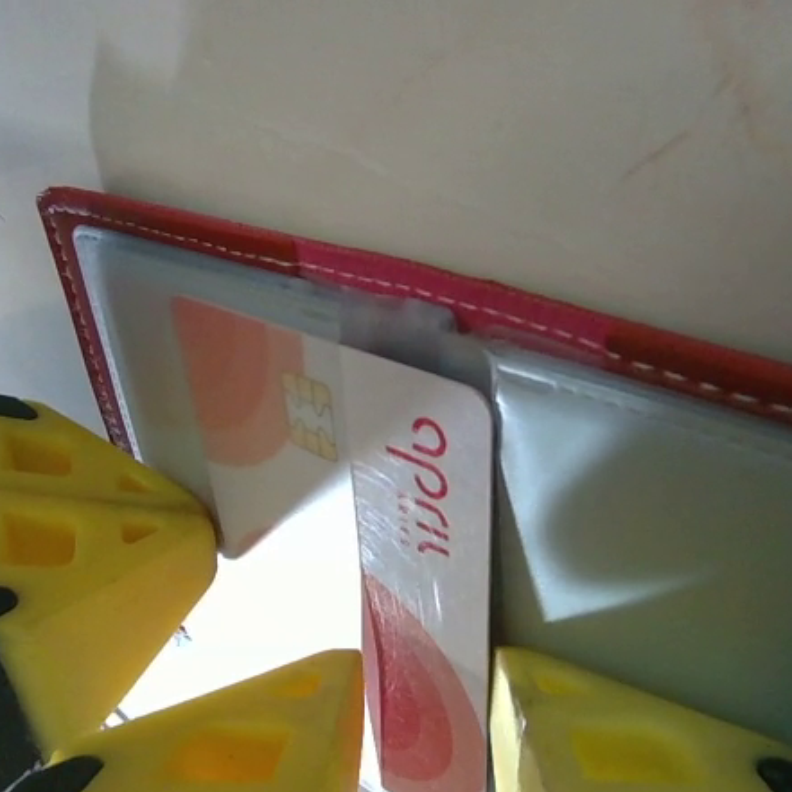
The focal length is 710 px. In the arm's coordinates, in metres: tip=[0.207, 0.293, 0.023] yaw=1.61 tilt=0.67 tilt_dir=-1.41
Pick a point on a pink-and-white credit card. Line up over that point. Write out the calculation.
Pink-and-white credit card: pixel (419, 539)
Where the gripper would land: (436, 675)
Gap right in the image ≈ -0.003 m
Gap up in the image ≈ 0.021 m
Image right, in the arm's axes = (cos(yaw), sin(yaw)) = (cos(1.61), sin(1.61)) = (-0.039, 0.999)
Image up, in the arm's axes = (-sin(yaw), cos(yaw)) = (-0.999, -0.039)
Move = gap right × image right + gap up × image up = -0.003 × (-0.039, 0.999) + 0.021 × (-0.999, -0.039) = (-0.021, -0.004) m
Goal = tip + move = (0.207, 0.293) + (-0.021, -0.004) = (0.186, 0.289) m
Length of the move = √((-0.021)² + (-0.004)²) = 0.021 m
Lined up before the move (within 0.02 m)? 0.021 ≥ 0.02, so no
